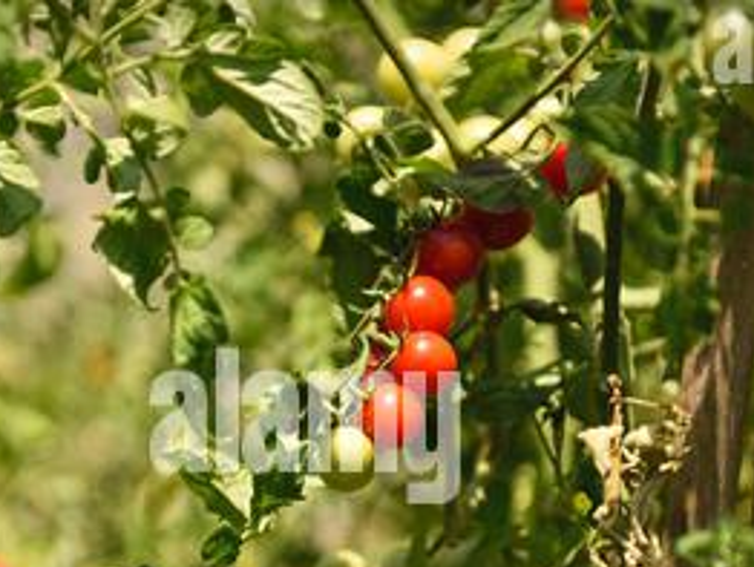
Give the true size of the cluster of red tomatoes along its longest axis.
My estimate is 6.4 inches.

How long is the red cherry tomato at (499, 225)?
Around 1.1 inches, longest side.

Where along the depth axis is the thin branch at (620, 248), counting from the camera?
Approximately 43.4 inches.

